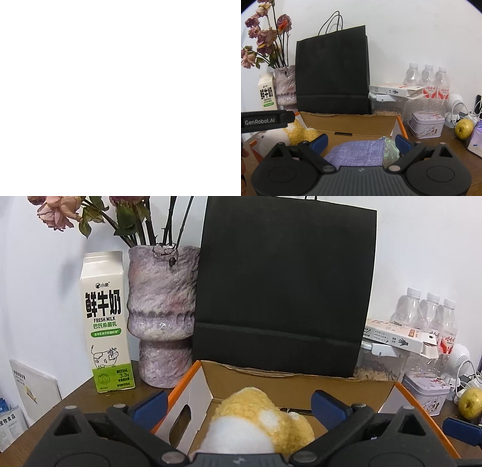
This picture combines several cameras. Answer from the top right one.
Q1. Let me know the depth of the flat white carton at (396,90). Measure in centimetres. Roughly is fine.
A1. roughly 28 cm

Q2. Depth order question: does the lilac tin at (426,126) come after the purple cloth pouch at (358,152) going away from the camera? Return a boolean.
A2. true

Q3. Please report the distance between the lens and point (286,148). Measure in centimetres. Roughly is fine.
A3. roughly 7 cm

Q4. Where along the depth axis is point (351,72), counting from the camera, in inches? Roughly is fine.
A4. roughly 12 in

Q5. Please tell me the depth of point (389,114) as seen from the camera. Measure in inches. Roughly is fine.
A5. roughly 13 in

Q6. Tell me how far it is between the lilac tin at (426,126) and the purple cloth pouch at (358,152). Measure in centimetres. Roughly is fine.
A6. roughly 22 cm

